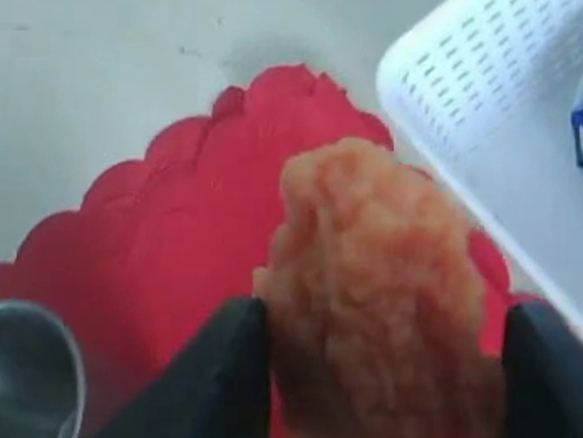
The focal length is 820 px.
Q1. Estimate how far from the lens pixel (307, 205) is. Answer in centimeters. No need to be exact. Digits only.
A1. 12

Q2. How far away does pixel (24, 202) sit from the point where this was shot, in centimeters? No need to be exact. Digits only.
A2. 43

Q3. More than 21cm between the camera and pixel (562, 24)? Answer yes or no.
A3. yes

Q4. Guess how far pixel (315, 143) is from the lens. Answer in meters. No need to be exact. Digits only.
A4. 0.36

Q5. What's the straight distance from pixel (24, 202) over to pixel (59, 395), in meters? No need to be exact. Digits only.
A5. 0.13

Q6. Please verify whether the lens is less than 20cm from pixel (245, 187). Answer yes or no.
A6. no

